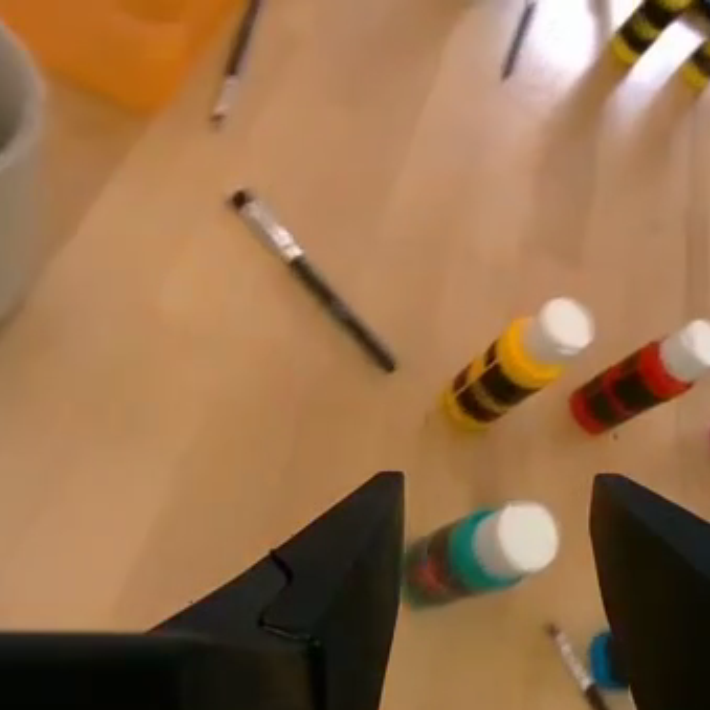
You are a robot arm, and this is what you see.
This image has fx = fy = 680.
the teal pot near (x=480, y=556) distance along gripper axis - 12.7 cm
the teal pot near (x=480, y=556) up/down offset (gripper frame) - 9.7 cm down
